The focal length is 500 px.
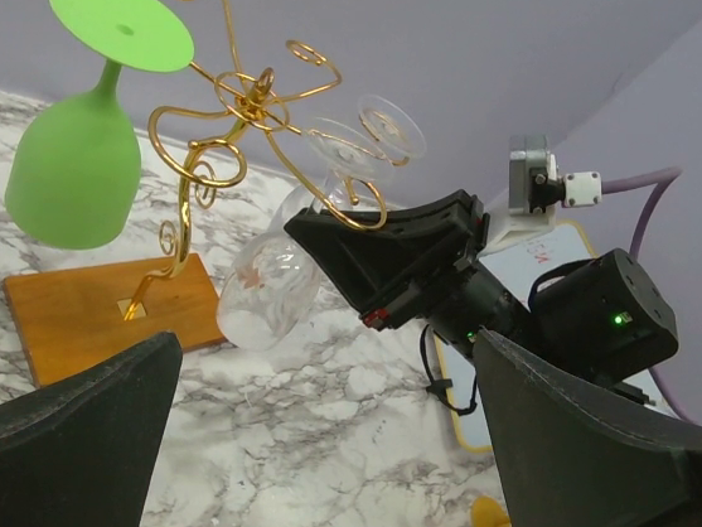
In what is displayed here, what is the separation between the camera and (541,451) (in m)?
0.098

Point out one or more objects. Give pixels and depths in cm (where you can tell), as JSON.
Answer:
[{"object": "rack", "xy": [245, 97], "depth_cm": 34.5}, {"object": "glass bowl", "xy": [267, 286]}]

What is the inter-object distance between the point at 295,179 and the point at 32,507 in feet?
2.681

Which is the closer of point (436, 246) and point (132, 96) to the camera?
point (436, 246)

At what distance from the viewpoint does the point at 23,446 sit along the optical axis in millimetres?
76

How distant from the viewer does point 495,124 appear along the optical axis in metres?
0.901

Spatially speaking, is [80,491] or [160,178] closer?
[80,491]

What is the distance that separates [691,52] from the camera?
0.811 meters

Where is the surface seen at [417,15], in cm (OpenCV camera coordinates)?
(9.2, -34.0, 68.6)

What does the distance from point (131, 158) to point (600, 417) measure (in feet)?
1.105

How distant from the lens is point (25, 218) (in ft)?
1.101

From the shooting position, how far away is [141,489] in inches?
4.70

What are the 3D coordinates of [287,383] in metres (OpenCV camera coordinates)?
(-0.079, 0.152, 0.617)

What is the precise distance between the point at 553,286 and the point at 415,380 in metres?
0.456

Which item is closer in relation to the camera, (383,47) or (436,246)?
(436,246)

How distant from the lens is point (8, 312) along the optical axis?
48.0cm

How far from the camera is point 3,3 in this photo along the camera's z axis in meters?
0.561

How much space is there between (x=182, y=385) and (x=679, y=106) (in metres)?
0.872
